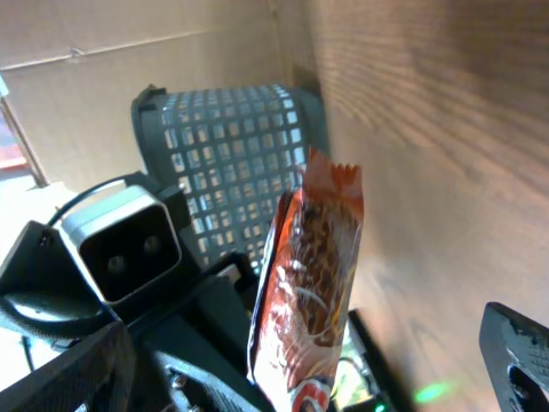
(1) distance camera the spot at <2, 207>
[meters]
Solution: 0.868 m
(2) distance camera the spot at <294, 37>
[meters]
Solution: 0.661 m
(3) distance camera the spot at <396, 103>
[meters]
Solution: 0.324 m
(4) distance camera the spot at <404, 253>
[meters]
Solution: 0.392 m
